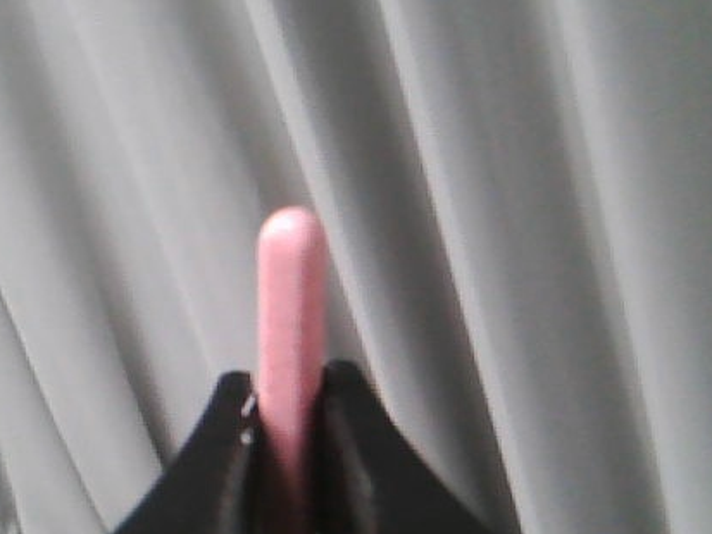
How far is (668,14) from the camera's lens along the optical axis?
0.429 meters

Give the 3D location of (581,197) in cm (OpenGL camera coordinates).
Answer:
(12.7, 4.0, -49.4)

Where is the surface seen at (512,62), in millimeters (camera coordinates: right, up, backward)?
(88, 115, -482)

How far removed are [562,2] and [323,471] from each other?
0.395m

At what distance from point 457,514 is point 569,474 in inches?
19.46

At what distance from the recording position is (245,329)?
582 mm

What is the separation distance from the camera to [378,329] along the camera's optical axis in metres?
0.543

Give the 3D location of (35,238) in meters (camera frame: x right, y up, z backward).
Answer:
(-0.247, 0.021, -0.640)

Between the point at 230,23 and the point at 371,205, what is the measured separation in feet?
0.494

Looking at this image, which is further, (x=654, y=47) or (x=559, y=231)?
(x=559, y=231)

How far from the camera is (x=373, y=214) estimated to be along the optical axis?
0.531m

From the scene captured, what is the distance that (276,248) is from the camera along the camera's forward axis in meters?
0.097

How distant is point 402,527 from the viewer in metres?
0.077

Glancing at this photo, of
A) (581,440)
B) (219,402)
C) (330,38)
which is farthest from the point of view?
(581,440)

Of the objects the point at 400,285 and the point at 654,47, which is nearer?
the point at 654,47

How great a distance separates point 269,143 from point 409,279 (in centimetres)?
12.8

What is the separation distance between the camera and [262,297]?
0.330ft

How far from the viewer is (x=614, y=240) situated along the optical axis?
46.0 centimetres

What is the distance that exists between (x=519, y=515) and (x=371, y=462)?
1.712 ft

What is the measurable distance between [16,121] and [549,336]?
411 mm

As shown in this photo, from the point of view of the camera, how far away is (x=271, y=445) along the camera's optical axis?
0.302ft

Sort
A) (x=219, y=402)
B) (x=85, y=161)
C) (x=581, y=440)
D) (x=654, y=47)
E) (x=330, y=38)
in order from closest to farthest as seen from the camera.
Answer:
(x=219, y=402), (x=654, y=47), (x=330, y=38), (x=581, y=440), (x=85, y=161)

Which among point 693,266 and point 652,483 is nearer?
point 693,266
